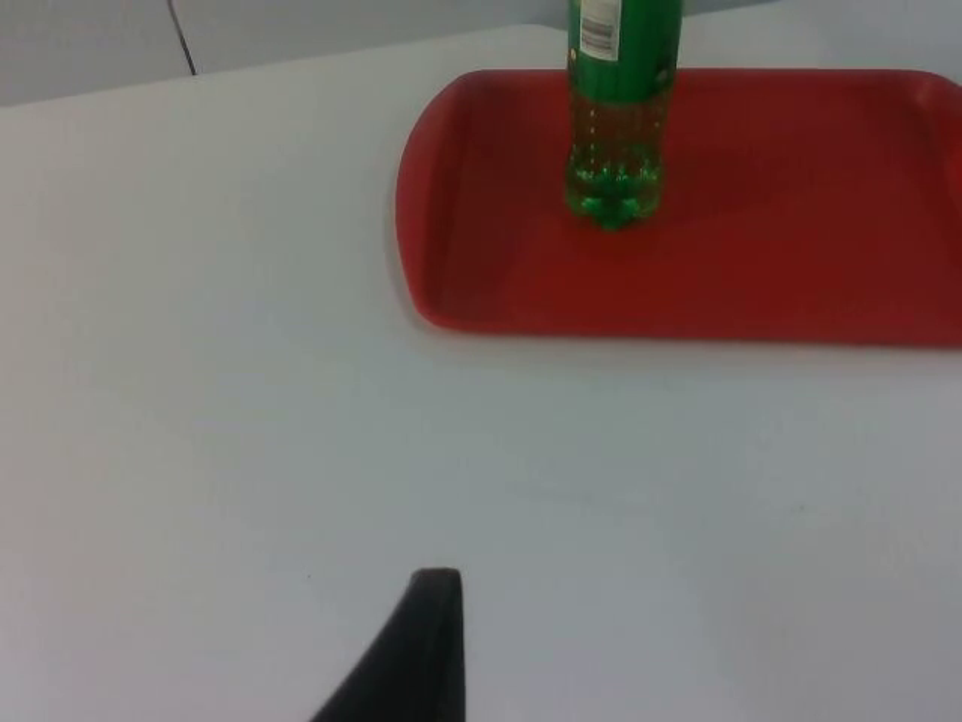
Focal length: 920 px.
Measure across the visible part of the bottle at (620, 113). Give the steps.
True size ~ 5.3 cm
Endpoints: (571, 113), (664, 114)
Size in the image = sqrt((664 - 571)**2 + (114 - 113)**2) = 93 px
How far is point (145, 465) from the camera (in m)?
0.481
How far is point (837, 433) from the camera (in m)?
0.475
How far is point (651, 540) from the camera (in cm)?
44.0
